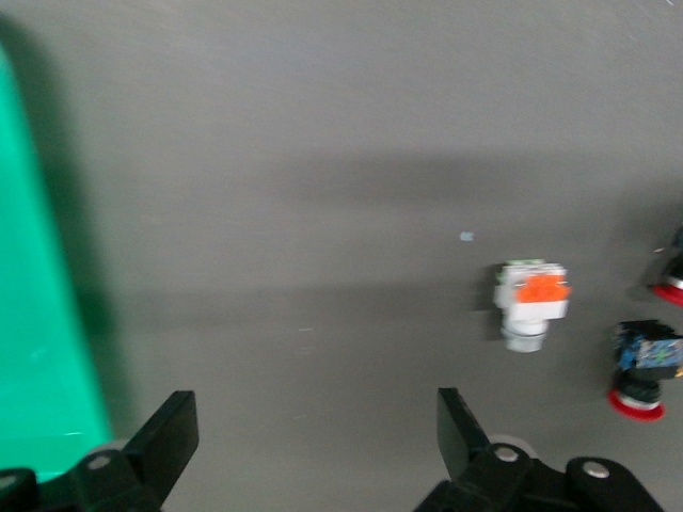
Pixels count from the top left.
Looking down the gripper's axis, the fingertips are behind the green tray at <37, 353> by 0.136 m.
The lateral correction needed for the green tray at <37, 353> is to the left.
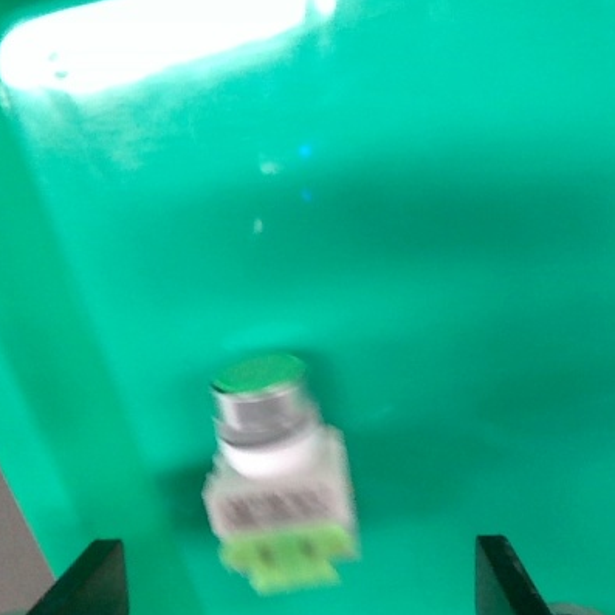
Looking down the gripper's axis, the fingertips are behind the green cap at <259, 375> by 0.008 m.
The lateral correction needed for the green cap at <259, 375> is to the left.
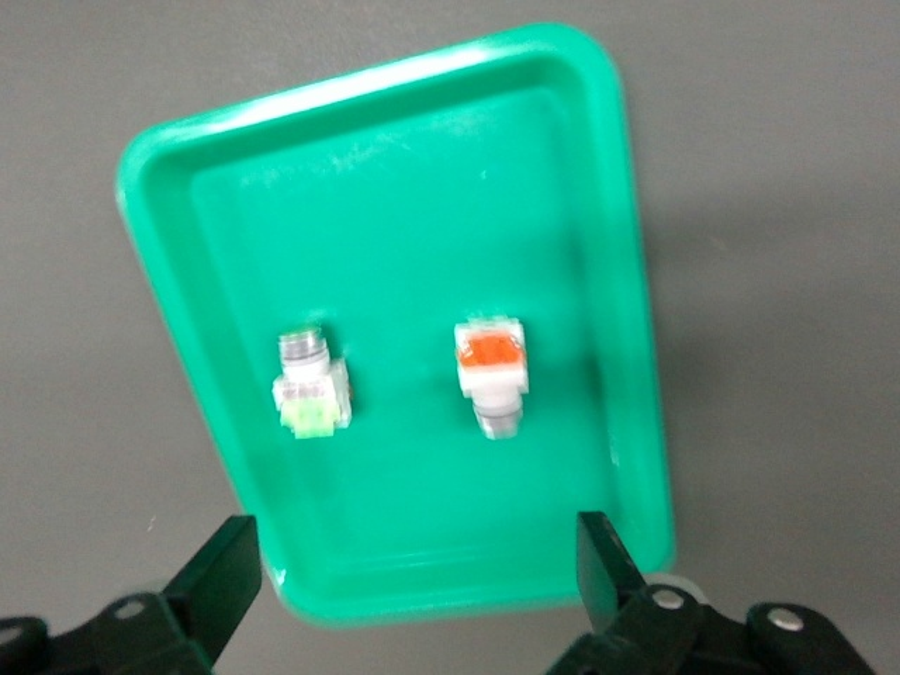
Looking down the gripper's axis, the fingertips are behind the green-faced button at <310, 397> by 0.155 m.
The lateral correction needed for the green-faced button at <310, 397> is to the left.
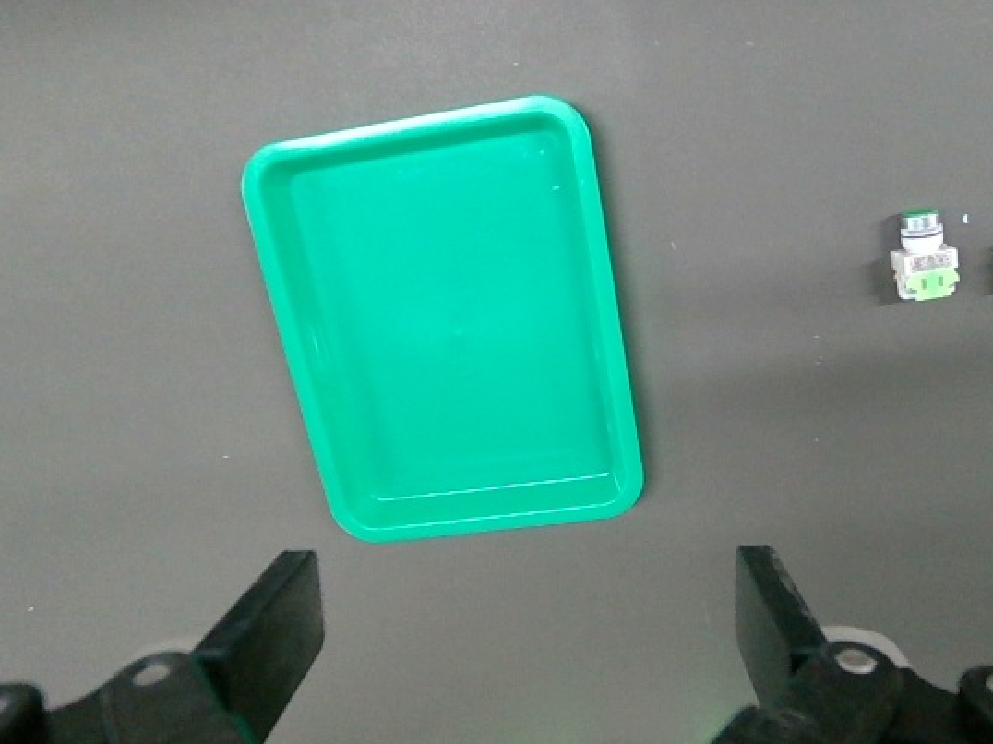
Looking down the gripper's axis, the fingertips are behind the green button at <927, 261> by 0.347 m.
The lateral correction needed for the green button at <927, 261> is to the right.
